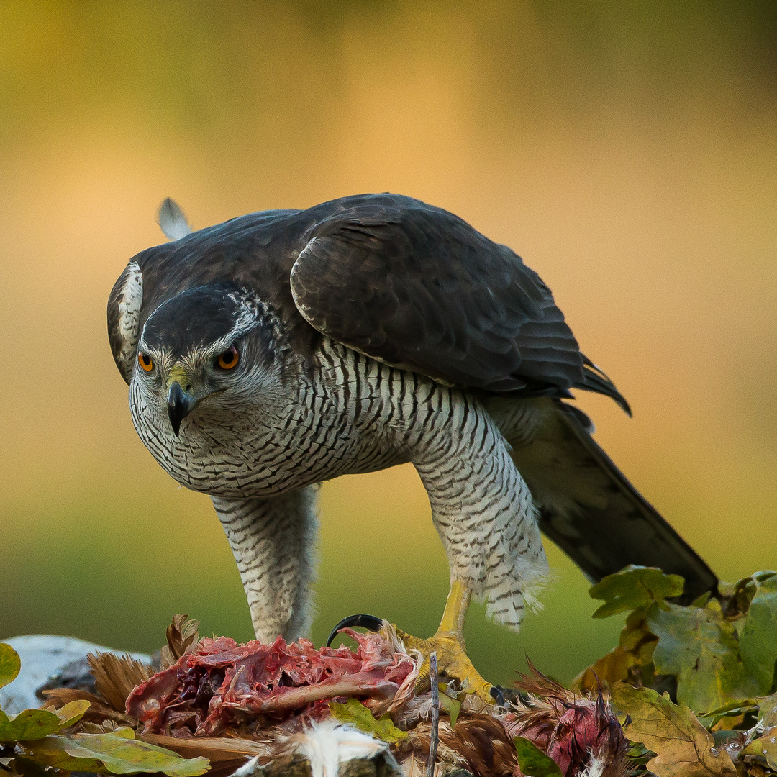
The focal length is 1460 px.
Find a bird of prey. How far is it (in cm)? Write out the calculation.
Location: (371, 397)
Edges: (122, 273), (714, 578)
Size in the image = sqrt((714 - 122)^2 + (578 - 273)^2) = 666 px
Actual size ≈ 50.7 cm
Depth = focal length * actual size / size in the image = 1460 * 50.7 / 666 = 111.1 cm
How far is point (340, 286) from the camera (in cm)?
105.8
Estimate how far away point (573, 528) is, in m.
1.286
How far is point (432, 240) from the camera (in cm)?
114.2
